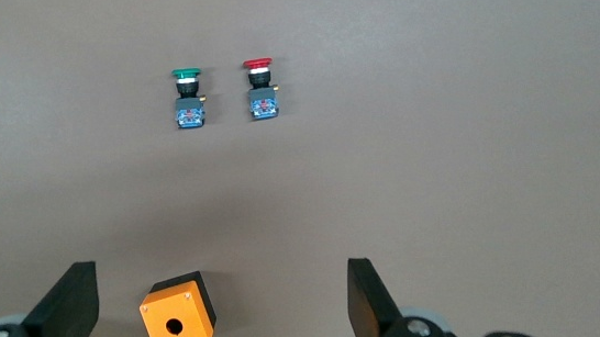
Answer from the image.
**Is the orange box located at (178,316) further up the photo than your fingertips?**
no

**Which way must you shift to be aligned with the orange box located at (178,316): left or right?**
left

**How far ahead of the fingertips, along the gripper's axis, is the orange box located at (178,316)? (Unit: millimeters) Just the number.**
354

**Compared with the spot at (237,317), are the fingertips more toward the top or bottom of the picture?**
top

